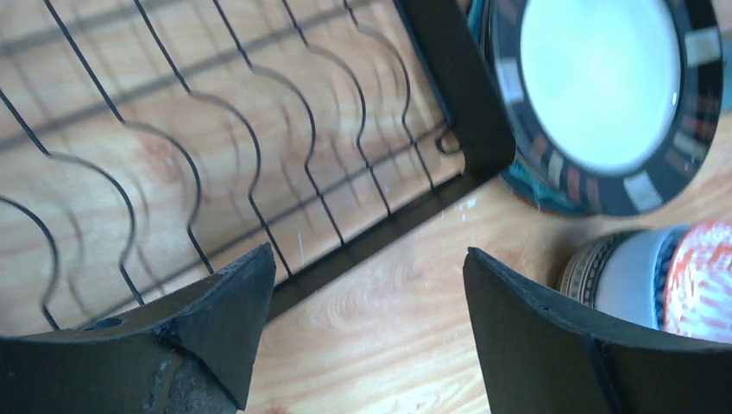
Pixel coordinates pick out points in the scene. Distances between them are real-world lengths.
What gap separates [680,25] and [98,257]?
429mm

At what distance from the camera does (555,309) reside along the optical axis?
0.086 metres

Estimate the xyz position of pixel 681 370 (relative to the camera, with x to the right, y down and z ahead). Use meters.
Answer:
(0.040, 0.021, 0.048)

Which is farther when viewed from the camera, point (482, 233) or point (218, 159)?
point (482, 233)

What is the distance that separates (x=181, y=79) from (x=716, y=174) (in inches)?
20.14

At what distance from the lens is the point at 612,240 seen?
263 millimetres

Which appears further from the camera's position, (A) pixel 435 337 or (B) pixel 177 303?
(A) pixel 435 337

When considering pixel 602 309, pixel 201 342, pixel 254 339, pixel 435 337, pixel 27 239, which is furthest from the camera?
pixel 435 337

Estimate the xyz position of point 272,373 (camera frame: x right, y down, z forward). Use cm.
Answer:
(-6.2, 10.2, 23.0)

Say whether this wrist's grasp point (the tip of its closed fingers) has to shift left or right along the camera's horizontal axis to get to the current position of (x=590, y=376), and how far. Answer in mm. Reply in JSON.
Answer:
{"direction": "right", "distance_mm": 40}

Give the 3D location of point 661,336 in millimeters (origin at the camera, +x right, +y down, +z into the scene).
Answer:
(53, 23, 68)

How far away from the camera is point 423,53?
0.267 metres

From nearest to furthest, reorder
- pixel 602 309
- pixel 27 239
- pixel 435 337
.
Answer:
pixel 27 239 < pixel 602 309 < pixel 435 337

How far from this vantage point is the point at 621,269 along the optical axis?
0.236m

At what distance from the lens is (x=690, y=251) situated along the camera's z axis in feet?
0.731

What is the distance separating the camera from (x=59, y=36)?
0.194 metres

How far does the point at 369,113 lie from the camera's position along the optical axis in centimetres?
25.5

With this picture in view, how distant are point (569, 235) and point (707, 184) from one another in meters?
0.203

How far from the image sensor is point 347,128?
250 mm

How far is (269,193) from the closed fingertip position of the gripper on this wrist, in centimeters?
10.7

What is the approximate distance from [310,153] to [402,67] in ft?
0.304

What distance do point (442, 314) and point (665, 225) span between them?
26.2 centimetres

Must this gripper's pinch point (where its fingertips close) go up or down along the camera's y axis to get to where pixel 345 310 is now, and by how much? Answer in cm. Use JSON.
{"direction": "down", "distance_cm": 4.9}

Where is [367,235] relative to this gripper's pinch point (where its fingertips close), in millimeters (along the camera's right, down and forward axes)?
(-2, 0, 104)

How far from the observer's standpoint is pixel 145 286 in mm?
207

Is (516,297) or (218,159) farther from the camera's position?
(218,159)

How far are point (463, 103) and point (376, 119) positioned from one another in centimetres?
6.1
